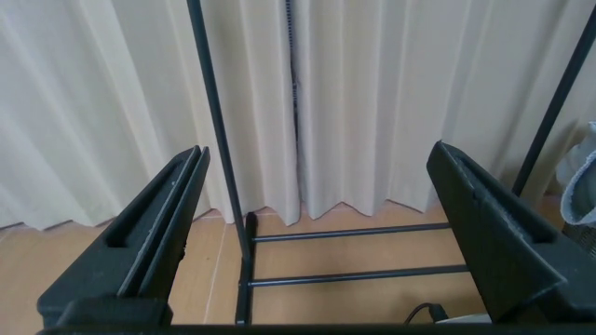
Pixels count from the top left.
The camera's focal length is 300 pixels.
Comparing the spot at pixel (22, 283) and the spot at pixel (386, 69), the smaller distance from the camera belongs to the spot at pixel (386, 69).
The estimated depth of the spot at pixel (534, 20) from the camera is 0.747 m.
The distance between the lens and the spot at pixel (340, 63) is 0.814 m.
